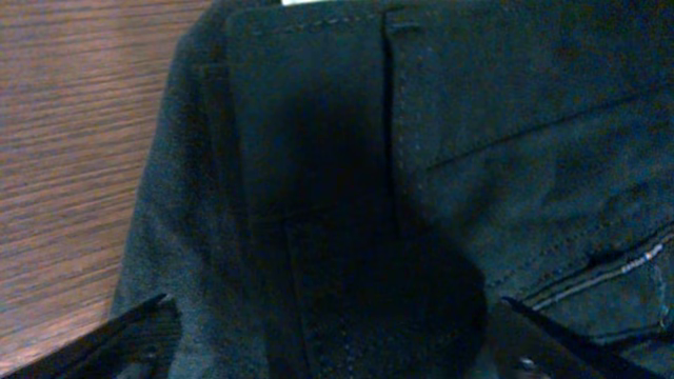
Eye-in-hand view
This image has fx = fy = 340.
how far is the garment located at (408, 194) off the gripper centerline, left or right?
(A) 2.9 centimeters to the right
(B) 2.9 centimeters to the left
A
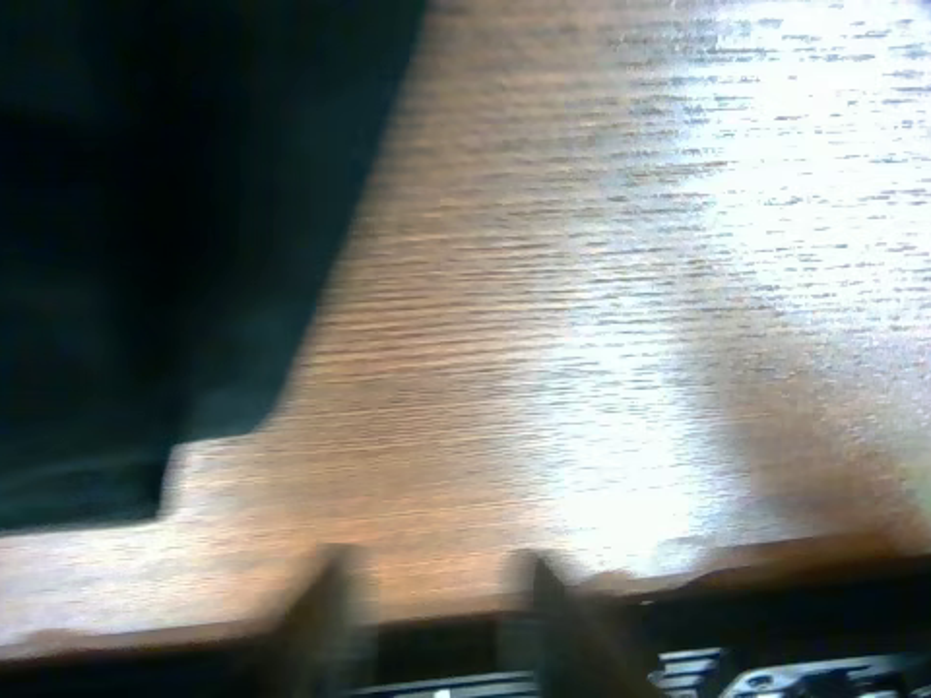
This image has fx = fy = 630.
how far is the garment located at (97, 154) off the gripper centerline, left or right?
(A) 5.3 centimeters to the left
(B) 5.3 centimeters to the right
A
